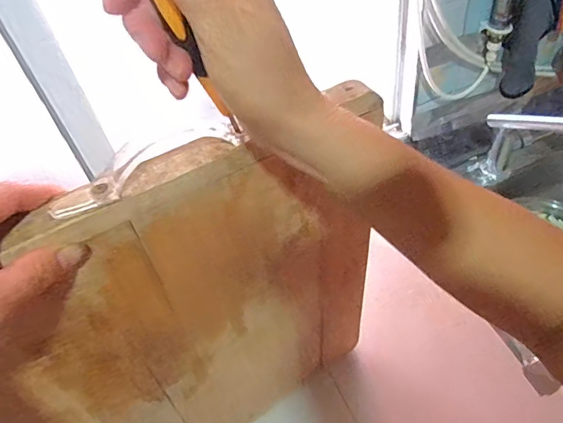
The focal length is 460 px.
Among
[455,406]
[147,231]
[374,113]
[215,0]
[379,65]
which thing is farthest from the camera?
[379,65]

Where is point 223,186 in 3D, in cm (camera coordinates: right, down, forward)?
(-3.5, -1.7, 32.3)

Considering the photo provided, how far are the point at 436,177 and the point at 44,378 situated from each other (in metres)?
0.30

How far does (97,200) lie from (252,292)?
19.2 centimetres

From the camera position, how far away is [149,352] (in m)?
0.41

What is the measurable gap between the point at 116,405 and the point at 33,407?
7.9cm

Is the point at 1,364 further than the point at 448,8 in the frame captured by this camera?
No

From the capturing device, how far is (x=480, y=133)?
1001 mm

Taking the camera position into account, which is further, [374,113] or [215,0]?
[374,113]

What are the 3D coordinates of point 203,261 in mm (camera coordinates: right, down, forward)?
(-55, 38, 371)

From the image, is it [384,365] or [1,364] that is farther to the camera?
[384,365]

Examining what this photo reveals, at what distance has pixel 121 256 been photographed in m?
0.32

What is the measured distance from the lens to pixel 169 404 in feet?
1.61

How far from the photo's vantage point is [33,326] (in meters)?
0.31

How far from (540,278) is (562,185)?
1.00 m

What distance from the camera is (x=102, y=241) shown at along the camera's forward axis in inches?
11.84

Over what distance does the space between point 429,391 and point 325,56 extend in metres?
0.71

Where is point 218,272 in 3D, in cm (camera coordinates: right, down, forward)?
(-4.7, 5.0, 39.4)

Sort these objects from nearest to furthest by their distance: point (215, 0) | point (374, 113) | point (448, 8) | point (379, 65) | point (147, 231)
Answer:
point (215, 0), point (147, 231), point (374, 113), point (448, 8), point (379, 65)

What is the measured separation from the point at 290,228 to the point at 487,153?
2.409 feet

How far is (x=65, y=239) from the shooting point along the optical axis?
0.28m

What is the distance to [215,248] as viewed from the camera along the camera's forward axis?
0.37m

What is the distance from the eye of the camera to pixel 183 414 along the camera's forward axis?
523mm
